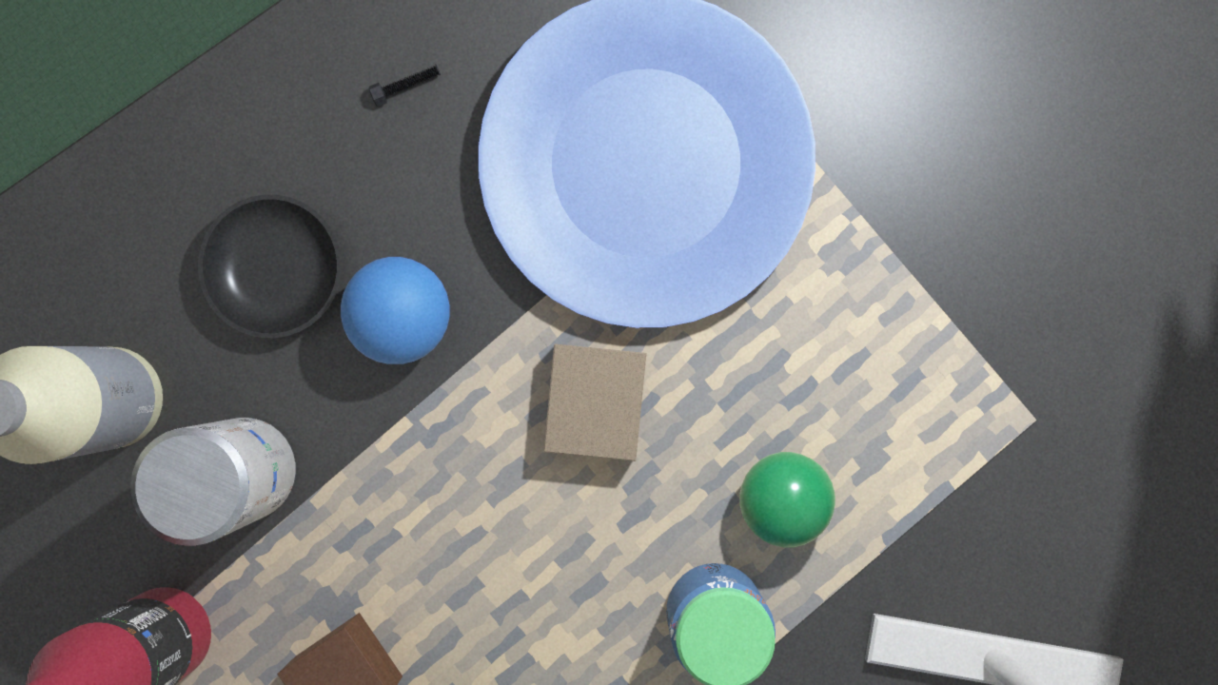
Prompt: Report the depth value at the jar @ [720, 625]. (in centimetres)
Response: 78.7 cm

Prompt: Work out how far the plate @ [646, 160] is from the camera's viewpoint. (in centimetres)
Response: 88.0 cm

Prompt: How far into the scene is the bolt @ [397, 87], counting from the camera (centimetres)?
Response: 87.8 cm

